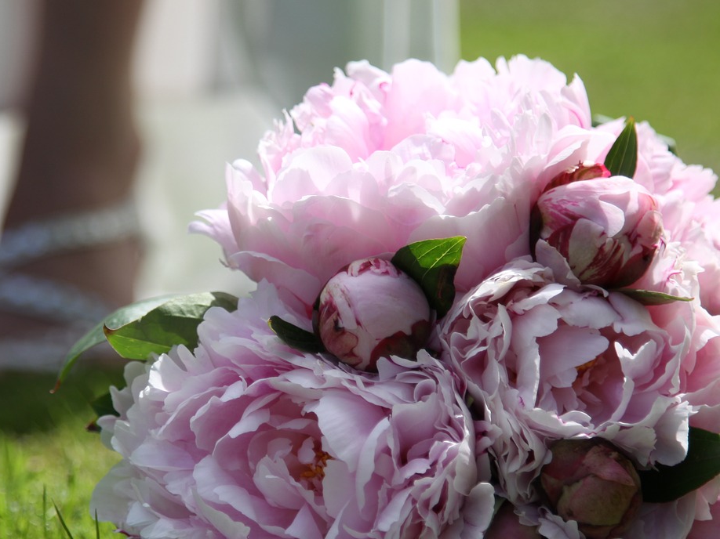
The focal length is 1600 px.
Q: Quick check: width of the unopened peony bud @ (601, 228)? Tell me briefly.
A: About 36 mm, judging by the image.
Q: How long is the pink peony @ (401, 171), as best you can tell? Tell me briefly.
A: It's about 122 mm long.
